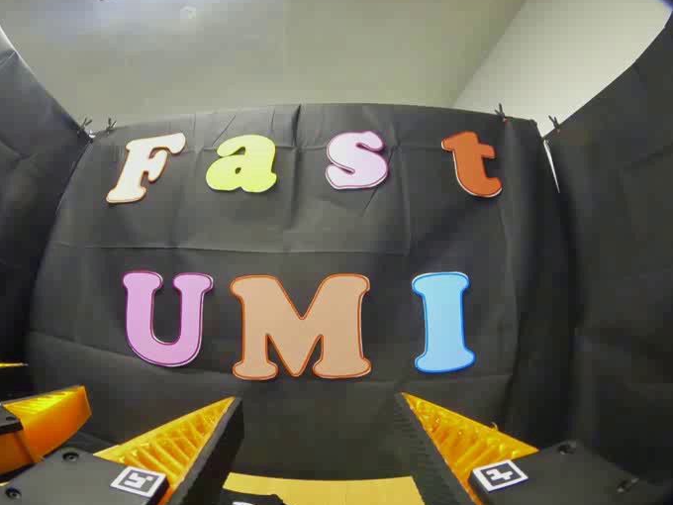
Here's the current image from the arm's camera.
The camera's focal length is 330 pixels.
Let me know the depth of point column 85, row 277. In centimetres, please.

80.1 cm

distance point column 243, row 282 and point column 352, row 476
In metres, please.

0.650 m

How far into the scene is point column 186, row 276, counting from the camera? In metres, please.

0.820 m

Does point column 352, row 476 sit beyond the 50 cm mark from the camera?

Yes

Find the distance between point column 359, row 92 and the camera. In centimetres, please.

238.5 cm

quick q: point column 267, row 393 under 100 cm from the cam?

Yes

